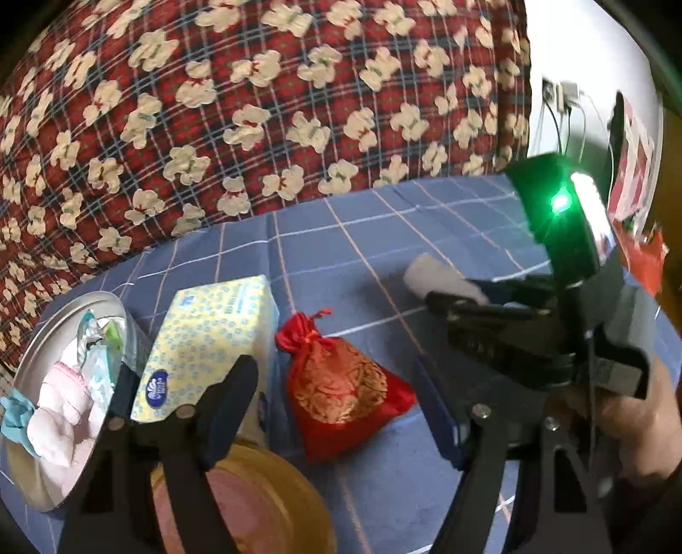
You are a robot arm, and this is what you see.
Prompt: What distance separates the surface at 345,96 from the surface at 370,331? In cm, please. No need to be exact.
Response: 37 cm

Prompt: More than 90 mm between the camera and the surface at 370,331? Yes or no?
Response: yes

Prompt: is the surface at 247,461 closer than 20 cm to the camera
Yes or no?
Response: yes

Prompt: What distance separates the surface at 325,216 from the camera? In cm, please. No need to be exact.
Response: 39 cm

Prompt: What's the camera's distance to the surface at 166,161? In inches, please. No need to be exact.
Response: 12 in

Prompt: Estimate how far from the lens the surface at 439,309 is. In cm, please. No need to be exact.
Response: 19 cm

